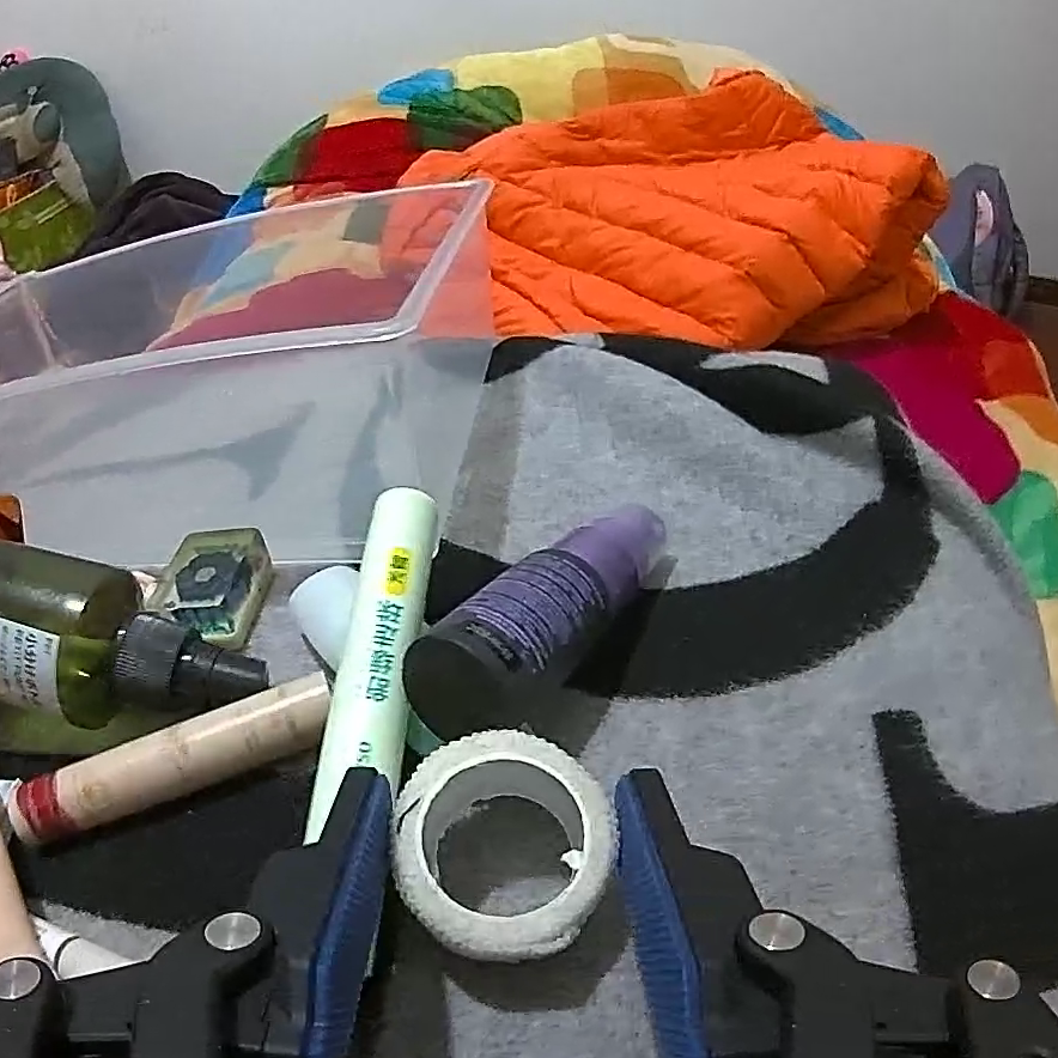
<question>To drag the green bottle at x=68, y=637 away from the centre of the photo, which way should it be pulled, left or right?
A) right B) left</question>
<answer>B</answer>
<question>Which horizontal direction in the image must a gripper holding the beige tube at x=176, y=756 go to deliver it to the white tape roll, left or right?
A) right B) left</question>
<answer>A</answer>
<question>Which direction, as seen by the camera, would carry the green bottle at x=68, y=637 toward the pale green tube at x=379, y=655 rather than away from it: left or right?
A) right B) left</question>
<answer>A</answer>
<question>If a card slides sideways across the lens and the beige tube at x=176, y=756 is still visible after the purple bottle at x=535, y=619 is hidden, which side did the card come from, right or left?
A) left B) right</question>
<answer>B</answer>
